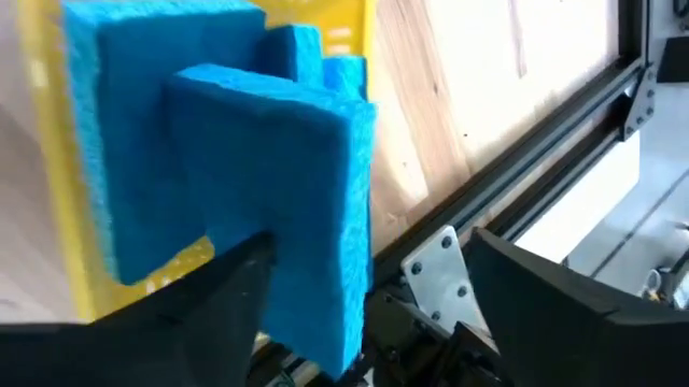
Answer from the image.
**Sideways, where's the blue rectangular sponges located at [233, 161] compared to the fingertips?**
43 mm left.

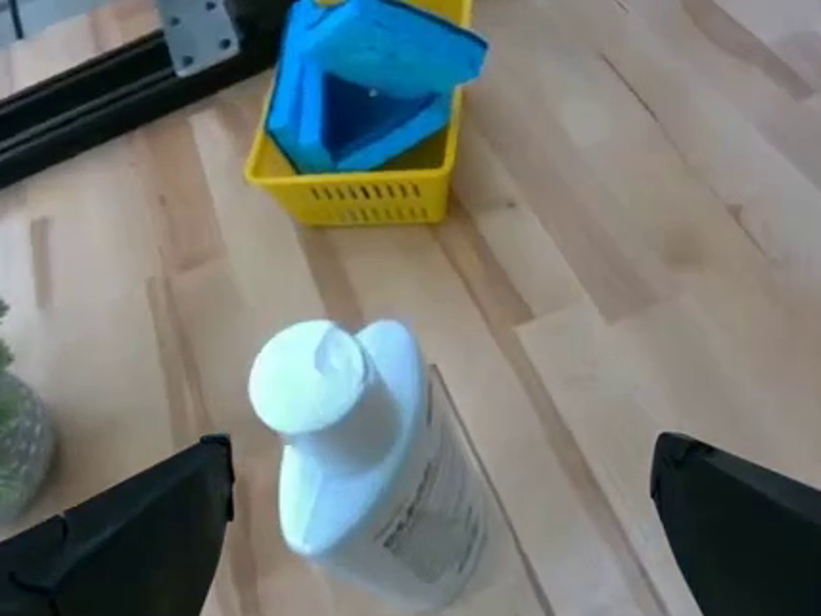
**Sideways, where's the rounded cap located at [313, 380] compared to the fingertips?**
26 mm left.

